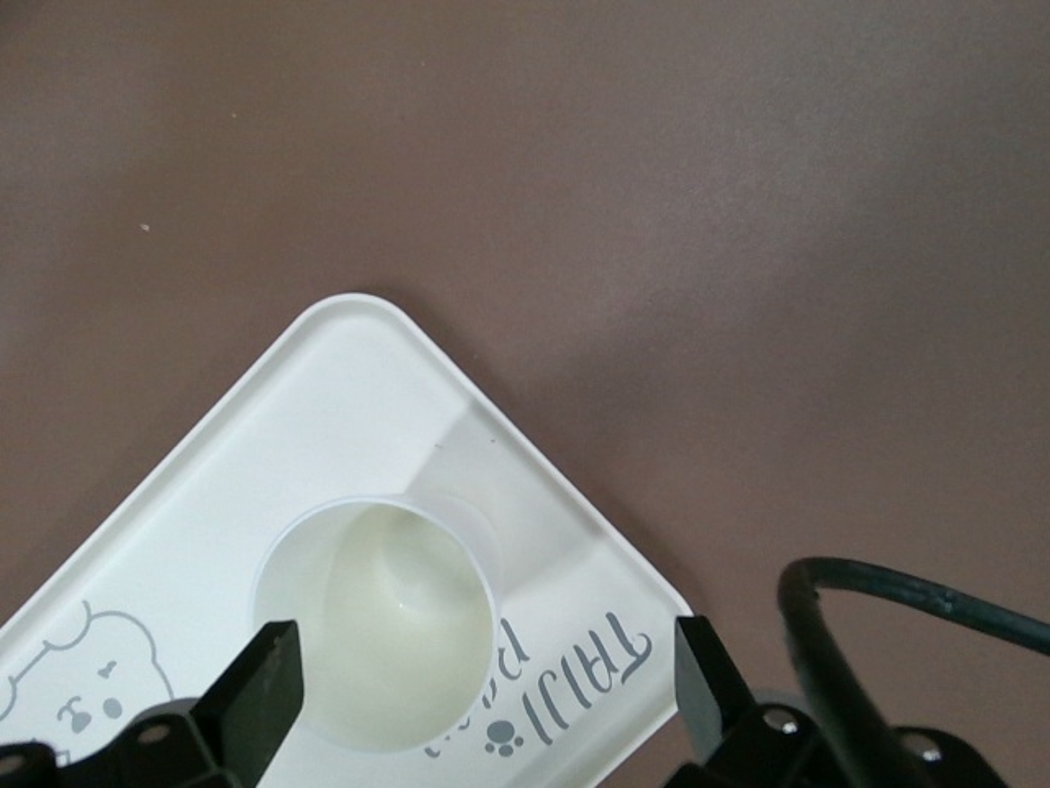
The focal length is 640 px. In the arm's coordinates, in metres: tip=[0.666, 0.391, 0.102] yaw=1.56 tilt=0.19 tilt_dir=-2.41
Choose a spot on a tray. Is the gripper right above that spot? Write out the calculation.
Tray: at (355, 406)
Going straight down, the gripper lands at: (532, 546)
Offset right in the image ≈ -0.075 m
Offset up in the image ≈ 0.059 m
Image right, in the arm's axes = (cos(yaw), sin(yaw)) = (cos(1.56), sin(1.56)) = (0.011, 1.000)
Image up, in the arm's axes = (-sin(yaw), cos(yaw)) = (-1.000, 0.011)
Move = offset right · image right + offset up · image up = -0.075 · (0.011, 1.000) + 0.059 · (-1.000, 0.011) = (-0.060, -0.074) m
Goal = tip + move = (0.666, 0.391) + (-0.060, -0.074) = (0.606, 0.317) m
Distance to move = √((-0.060)² + (-0.074)²) = 0.095 m
Lined up (within 0.02 m)? 0.095 ≥ 0.02, so no
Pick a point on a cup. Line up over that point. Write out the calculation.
Cup: at (388, 578)
Going straight down, the gripper lands at: (532, 546)
Offset right in the image ≈ -0.062 m
Offset up in the image ≈ -0.014 m
Image right, in the arm's axes = (cos(yaw), sin(yaw)) = (cos(1.56), sin(1.56)) = (0.011, 1.000)
Image up, in the arm's axes = (-sin(yaw), cos(yaw)) = (-1.000, 0.011)
Move = offset right · image right + offset up · image up = -0.062 · (0.011, 1.000) + (-0.014) · (-1.000, 0.011) = (0.013, -0.062) m
Goal = tip + move = (0.666, 0.391) + (0.013, -0.062) = (0.679, 0.329) m
Distance to move = √(0.013² + (-0.062)²) = 0.063 m
Lined up to begin with (within 0.02 m)? 0.063 ≥ 0.02, so no
